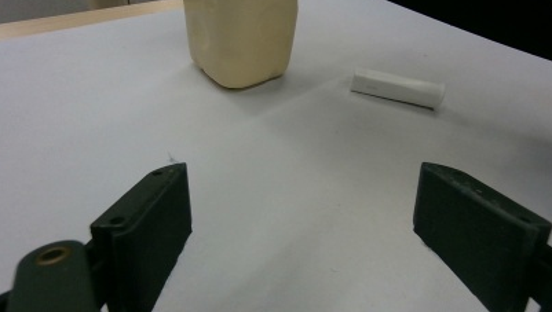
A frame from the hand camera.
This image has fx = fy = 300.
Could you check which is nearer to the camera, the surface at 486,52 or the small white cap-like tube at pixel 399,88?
the small white cap-like tube at pixel 399,88
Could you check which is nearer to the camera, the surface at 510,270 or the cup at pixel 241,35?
the surface at 510,270
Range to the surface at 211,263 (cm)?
16.6 cm
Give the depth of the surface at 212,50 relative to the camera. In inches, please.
10.3 in
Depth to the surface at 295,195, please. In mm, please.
207 mm
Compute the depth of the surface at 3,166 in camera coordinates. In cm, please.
19.6 cm
